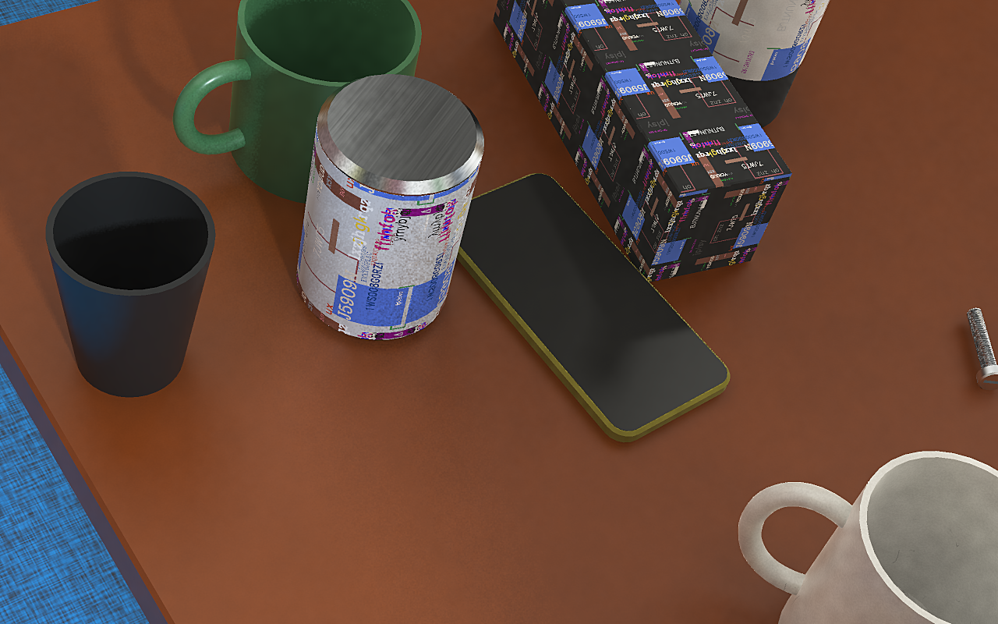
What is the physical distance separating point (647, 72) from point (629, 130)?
0.04 meters

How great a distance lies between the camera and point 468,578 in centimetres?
66.9

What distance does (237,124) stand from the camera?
30.63 inches

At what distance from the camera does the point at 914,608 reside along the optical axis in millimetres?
582

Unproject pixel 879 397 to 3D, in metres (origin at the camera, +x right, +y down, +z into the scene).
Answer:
(0.191, 0.043, 0.778)

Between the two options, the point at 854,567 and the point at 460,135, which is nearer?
the point at 854,567

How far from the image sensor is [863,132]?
0.91m

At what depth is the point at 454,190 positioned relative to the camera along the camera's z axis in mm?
669

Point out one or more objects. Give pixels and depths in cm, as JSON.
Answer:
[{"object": "can", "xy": [387, 205], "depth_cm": 66.3}, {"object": "cup", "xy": [129, 253], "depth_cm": 69.4}]

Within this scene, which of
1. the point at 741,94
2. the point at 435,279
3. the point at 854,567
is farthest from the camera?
the point at 741,94

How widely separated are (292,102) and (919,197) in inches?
14.42

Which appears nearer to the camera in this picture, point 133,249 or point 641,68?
point 133,249

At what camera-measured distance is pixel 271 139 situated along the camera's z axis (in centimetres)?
76.0

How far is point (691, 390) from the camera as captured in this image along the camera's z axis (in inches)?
29.43

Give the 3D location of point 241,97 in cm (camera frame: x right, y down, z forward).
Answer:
(-12.7, -10.5, 76.2)

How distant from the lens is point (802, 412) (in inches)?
30.03

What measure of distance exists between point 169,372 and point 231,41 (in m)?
0.24

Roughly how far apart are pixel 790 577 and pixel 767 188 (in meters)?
0.20
